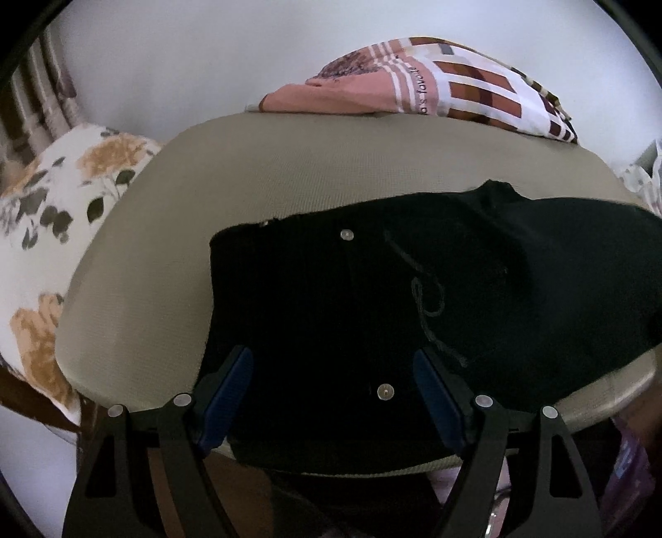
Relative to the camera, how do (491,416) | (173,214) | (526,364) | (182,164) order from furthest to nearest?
(182,164)
(173,214)
(526,364)
(491,416)

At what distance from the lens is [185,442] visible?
0.169 ft

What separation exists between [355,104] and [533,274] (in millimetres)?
388

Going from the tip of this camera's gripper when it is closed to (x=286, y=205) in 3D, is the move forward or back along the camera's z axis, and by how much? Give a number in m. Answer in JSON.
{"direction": "forward", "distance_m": 0.134}

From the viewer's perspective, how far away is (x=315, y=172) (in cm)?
29.4

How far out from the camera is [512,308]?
0.145m

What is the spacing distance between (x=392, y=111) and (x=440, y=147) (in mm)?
127

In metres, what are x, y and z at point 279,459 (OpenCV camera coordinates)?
(-0.028, 0.097, 0.109)

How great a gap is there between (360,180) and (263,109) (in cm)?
35.6

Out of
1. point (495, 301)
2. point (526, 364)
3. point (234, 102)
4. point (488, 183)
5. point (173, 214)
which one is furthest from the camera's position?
point (234, 102)

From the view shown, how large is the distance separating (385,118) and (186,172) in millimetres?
355

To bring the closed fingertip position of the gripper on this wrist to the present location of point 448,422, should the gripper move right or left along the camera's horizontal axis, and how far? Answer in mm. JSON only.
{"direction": "right", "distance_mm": 40}

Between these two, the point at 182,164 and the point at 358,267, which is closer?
the point at 358,267

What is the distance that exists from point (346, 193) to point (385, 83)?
0.847 ft

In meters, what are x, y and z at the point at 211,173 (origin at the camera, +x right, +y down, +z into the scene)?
(-0.180, -0.159, 0.327)

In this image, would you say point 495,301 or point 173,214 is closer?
point 495,301

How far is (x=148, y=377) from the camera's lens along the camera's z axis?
170 millimetres

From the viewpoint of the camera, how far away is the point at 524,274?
0.156m

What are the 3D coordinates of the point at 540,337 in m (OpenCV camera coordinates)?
(0.149, 0.042, 0.132)

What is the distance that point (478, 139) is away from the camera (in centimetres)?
32.4

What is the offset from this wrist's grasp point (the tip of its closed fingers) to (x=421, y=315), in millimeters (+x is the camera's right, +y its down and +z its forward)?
(57, -12, 20)

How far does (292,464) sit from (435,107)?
19.88 inches

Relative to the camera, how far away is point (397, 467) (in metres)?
0.103

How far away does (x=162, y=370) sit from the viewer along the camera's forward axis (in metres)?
0.174

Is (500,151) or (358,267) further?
(500,151)

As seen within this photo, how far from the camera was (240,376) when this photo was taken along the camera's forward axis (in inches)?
3.59

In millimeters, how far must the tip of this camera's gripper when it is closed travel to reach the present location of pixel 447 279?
93
